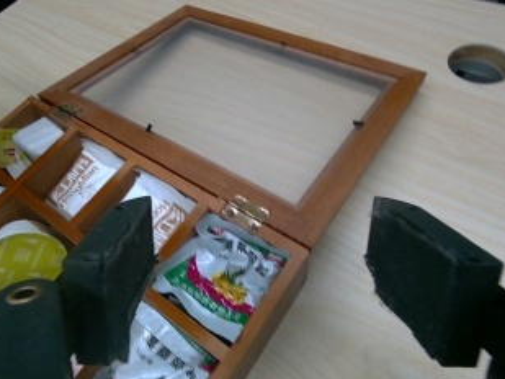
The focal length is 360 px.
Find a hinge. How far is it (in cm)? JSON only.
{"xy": [245, 213], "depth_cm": 20.4}
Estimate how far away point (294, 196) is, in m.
0.263
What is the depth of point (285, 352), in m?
0.212
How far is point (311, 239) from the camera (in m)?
0.191
